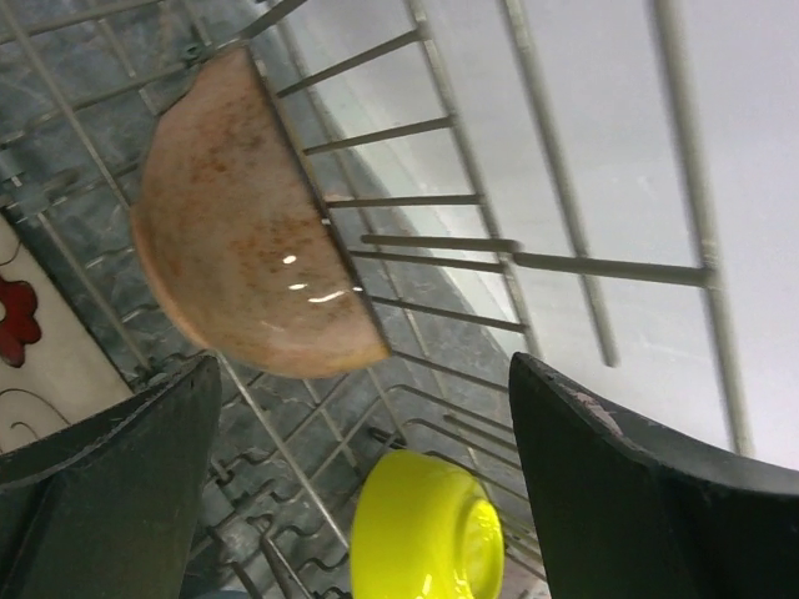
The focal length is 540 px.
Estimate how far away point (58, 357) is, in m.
0.204
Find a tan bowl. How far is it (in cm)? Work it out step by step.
Position in the image: (246, 265)
Edges: (172, 106), (298, 377)
Apparent size = √((298 - 172)² + (377 - 106)²) = 299 px
True size ≈ 9.4 cm
Depth = focal length × true size / apparent size = 540 × 9.4 / 299 = 17.0 cm
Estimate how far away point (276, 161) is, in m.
0.148
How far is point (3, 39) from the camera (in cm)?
23.2
